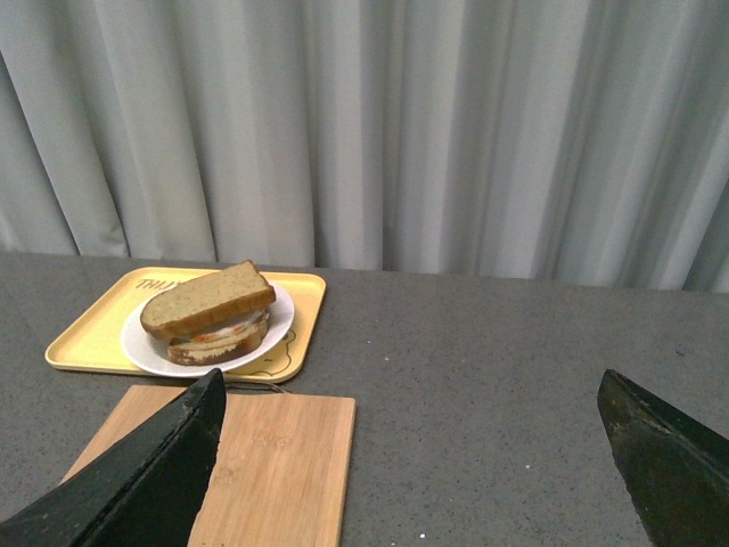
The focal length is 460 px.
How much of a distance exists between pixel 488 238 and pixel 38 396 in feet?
2.07

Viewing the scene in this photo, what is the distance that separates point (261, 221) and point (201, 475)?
63.4cm

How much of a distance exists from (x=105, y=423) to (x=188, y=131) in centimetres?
39.8

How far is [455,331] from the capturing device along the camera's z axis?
58.6 cm

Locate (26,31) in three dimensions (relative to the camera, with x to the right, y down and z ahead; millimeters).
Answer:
(-425, -311, 566)

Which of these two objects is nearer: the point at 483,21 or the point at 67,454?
the point at 67,454

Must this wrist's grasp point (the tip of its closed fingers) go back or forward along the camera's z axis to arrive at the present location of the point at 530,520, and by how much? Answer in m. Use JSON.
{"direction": "forward", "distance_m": 0.267}

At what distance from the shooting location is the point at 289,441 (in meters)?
0.42

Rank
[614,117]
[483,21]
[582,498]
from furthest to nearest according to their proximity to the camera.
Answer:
[614,117]
[483,21]
[582,498]

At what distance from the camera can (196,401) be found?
8.5 centimetres

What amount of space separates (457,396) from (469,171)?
34.1 centimetres

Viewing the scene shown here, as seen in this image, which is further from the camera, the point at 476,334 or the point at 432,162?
the point at 432,162

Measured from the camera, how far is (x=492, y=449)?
426mm

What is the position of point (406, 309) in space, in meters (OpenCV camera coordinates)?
(0.057, 0.042, 0.633)

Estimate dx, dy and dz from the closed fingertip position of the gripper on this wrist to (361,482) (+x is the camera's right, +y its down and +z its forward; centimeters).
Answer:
(-1.1, 15.5, 29.4)

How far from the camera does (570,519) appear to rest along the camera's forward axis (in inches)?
14.46

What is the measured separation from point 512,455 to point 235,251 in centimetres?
51.7

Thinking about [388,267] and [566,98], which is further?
[388,267]

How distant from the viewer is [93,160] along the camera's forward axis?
67.6 centimetres

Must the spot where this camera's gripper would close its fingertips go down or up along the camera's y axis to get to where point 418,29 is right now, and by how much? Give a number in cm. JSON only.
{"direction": "up", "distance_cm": 34.3}

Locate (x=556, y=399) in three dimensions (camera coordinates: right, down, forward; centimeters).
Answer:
(20.4, 12.8, 48.2)

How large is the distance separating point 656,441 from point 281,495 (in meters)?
0.35

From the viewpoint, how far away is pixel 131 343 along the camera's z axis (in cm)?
51.2

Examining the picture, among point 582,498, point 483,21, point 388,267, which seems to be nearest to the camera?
point 582,498

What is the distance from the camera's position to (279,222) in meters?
0.69

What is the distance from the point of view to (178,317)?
48.4 centimetres

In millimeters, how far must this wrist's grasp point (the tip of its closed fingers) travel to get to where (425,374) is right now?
427
